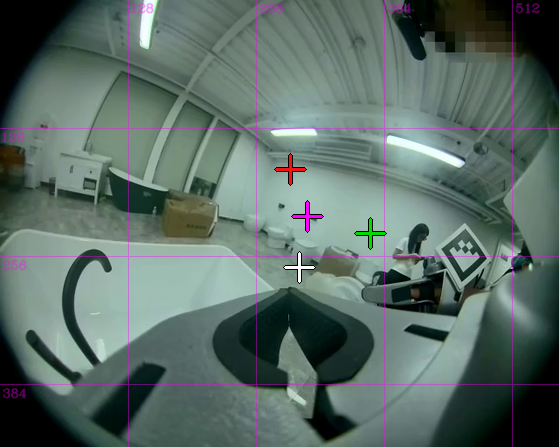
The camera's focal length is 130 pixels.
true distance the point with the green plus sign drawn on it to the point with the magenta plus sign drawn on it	1.62 meters
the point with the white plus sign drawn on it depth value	2.61 meters
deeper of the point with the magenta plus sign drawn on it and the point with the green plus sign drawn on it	the point with the magenta plus sign drawn on it
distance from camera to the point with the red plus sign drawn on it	3.98 meters
